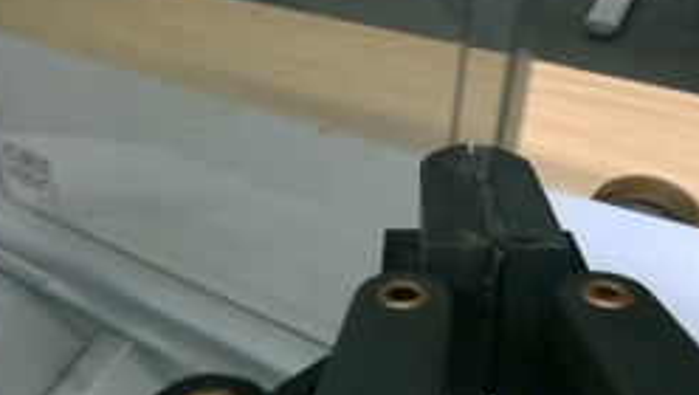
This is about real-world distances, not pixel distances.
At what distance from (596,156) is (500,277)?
221 mm

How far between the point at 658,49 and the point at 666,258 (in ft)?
3.701

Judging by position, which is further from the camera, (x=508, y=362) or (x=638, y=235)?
(x=638, y=235)

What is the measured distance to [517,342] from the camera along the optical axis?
0.081 m

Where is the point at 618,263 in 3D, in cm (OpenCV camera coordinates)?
(9.8, 2.4, 21.5)

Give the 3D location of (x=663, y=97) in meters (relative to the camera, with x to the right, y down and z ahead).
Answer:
(0.157, -0.050, 0.289)

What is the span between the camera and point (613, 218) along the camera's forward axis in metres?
0.226

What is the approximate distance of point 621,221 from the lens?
22.5cm

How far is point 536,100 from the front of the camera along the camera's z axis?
0.999 feet

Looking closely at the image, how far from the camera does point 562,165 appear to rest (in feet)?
0.909

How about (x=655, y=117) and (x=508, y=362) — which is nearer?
(x=508, y=362)

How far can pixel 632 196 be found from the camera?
0.262m

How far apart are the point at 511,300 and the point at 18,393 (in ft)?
0.669

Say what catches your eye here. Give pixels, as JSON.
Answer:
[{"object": "lid", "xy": [215, 105]}]

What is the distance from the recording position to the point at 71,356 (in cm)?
23.9

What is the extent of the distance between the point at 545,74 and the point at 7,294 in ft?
0.839

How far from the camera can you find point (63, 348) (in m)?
0.235
